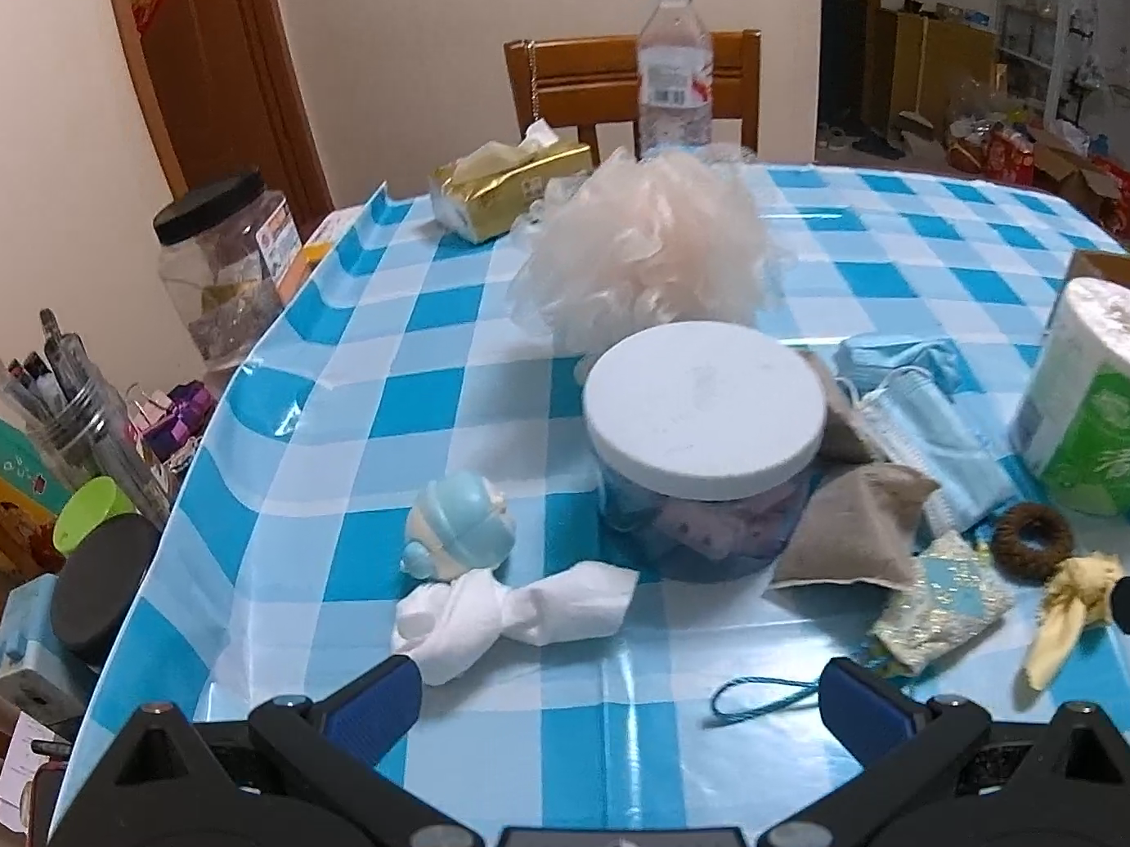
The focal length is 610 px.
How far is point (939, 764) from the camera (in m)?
0.071
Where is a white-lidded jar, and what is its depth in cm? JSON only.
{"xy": [702, 416], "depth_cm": 22.8}
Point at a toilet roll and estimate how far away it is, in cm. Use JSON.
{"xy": [1120, 379], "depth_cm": 20.9}
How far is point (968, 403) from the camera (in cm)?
32.5
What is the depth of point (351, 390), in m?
0.367
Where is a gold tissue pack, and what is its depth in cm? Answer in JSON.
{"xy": [485, 191], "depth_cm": 45.6}
